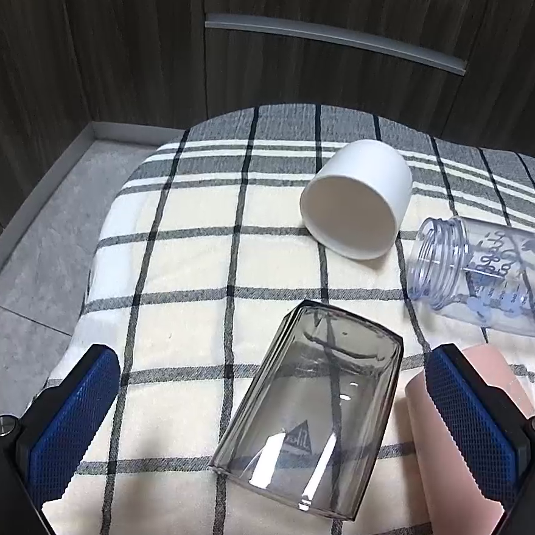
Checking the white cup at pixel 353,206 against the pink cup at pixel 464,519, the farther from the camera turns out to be the white cup.
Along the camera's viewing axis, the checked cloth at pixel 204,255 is 25.8cm out.
